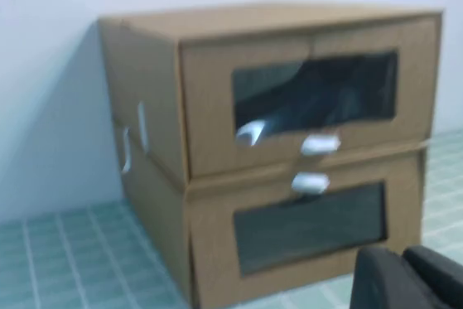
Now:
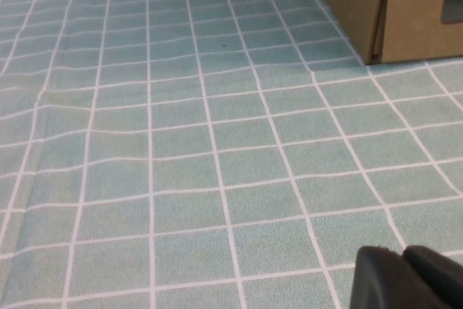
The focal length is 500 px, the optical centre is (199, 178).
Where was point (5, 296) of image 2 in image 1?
out of view
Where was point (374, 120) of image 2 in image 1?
out of view
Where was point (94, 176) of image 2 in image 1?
out of view
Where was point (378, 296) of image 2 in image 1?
on the gripper
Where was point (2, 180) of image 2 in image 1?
out of view
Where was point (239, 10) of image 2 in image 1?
[80, 264]
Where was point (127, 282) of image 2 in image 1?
out of view
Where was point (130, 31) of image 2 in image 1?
out of view
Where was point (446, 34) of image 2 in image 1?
[248, 282]
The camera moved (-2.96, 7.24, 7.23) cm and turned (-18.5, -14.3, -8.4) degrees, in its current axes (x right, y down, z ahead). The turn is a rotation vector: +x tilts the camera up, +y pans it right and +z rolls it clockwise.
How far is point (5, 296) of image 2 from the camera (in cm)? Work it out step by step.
Same point in image 1: out of view, so can't triangulate
Depth by eye ≈ 26.6 cm
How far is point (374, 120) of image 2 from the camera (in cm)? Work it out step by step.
Same point in image 1: out of view, so can't triangulate
Depth by eye ≈ 35.8 cm
